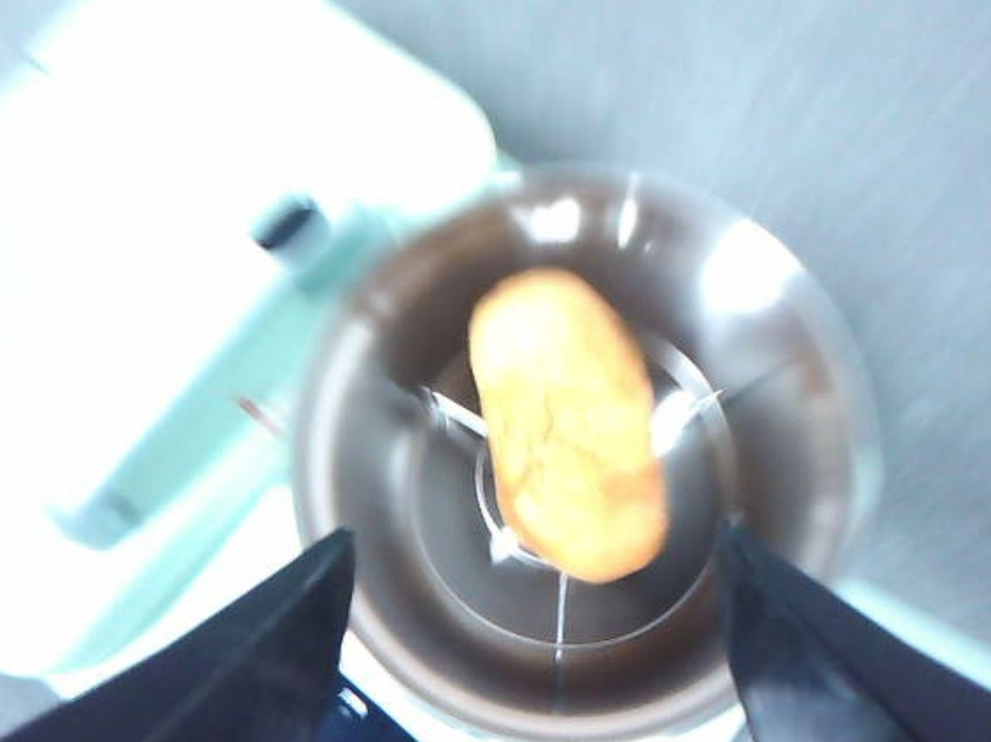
Sideways, where's the orange-brown wrinkled potato compared to the fingertips? Give it in centimeters.
=> Right by 0.9 cm.
How far must the end effector move forward until its tips are level with the orange-brown wrinkled potato? Give it in centimeters.
=> ~9.7 cm.
